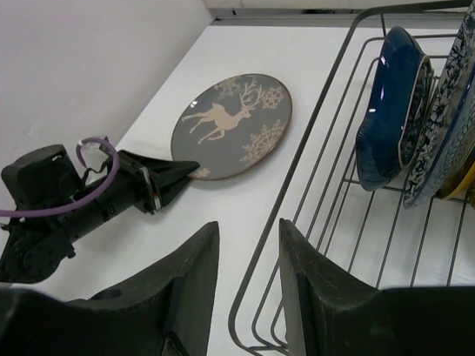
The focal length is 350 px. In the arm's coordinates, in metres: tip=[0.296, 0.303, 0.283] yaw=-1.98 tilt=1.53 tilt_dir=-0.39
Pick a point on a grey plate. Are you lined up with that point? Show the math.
Grey plate: pixel (237, 121)
Spot straight below the gripper: (357, 347)
Offset right in the image ≈ -0.130 m
Offset up in the image ≈ 0.343 m
Image right, in the arm's axes = (cos(yaw), sin(yaw)) = (cos(-1.98), sin(-1.98)) = (-0.398, -0.917)
Image up, in the arm's axes = (-sin(yaw), cos(yaw)) = (0.917, -0.398)
Move = offset right × image right + offset up × image up = -0.130 × (-0.398, -0.917) + 0.343 × (0.917, -0.398) = (0.366, -0.017) m
Goal = tip + move = (0.296, 0.303) + (0.366, -0.017) = (0.662, 0.286) m
Distance to move = √(0.366² + (-0.017)²) = 0.366 m
Lined up (within 0.02 m)? 0.366 ≥ 0.02, so no
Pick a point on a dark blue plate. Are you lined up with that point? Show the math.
Dark blue plate: pixel (387, 136)
Spot straight below the gripper: (357, 347)
Offset right in the image ≈ 0.074 m
Offset up in the image ≈ 0.140 m
Image right, in the arm's axes = (cos(yaw), sin(yaw)) = (cos(-1.98), sin(-1.98)) = (-0.398, -0.917)
Image up, in the arm's axes = (-sin(yaw), cos(yaw)) = (0.917, -0.398)
Move = offset right × image right + offset up × image up = 0.074 × (-0.398, -0.917) + 0.140 × (0.917, -0.398) = (0.099, -0.124) m
Goal = tip + move = (0.296, 0.303) + (0.099, -0.124) = (0.395, 0.179) m
Distance to move = √(0.099² + (-0.124)²) = 0.159 m
Lined up (within 0.02 m)? 0.159 ≥ 0.02, so no
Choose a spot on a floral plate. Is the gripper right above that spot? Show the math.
Floral plate: pixel (472, 77)
Spot straight below the gripper: (357, 347)
Offset right in the image ≈ 0.128 m
Offset up in the image ≈ 0.109 m
Image right, in the arm's axes = (cos(yaw), sin(yaw)) = (cos(-1.98), sin(-1.98)) = (-0.398, -0.917)
Image up, in the arm's axes = (-sin(yaw), cos(yaw)) = (0.917, -0.398)
Move = offset right × image right + offset up × image up = 0.128 × (-0.398, -0.917) + 0.109 × (0.917, -0.398) = (0.049, -0.161) m
Goal = tip + move = (0.296, 0.303) + (0.049, -0.161) = (0.345, 0.142) m
Distance to move = √(0.049² + (-0.161)²) = 0.168 m
Lined up (within 0.02 m)? 0.168 ≥ 0.02, so no
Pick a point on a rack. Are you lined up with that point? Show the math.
Rack: pixel (436, 243)
Spot straight below the gripper: (357, 347)
Offset right in the image ≈ 0.098 m
Offset up in the image ≈ 0.091 m
Image right, in the arm's axes = (cos(yaw), sin(yaw)) = (cos(-1.98), sin(-1.98)) = (-0.398, -0.917)
Image up, in the arm's axes = (-sin(yaw), cos(yaw)) = (0.917, -0.398)
Move = offset right × image right + offset up × image up = 0.098 × (-0.398, -0.917) + 0.091 × (0.917, -0.398) = (0.044, -0.126) m
Goal = tip + move = (0.296, 0.303) + (0.044, -0.126) = (0.340, 0.177) m
Distance to move = √(0.044² + (-0.126)²) = 0.133 m
Lined up (within 0.02 m)? 0.133 ≥ 0.02, so no
